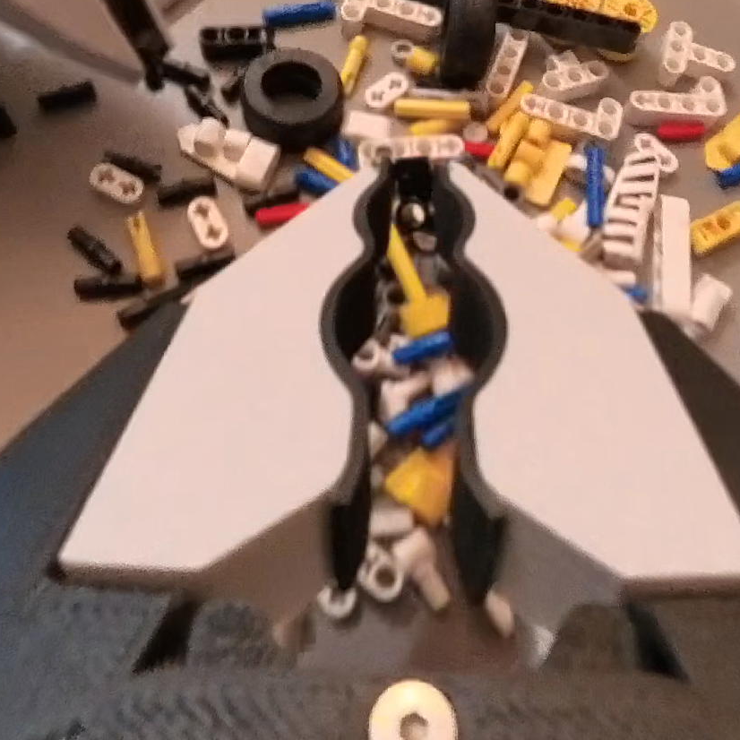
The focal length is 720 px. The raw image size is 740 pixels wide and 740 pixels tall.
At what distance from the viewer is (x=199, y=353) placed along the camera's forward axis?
90mm

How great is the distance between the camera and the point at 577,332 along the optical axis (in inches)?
3.51

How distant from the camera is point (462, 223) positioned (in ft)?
0.368

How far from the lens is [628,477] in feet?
0.243

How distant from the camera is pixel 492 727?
0.056m

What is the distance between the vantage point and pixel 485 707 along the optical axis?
0.056 meters

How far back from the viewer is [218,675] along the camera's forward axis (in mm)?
59
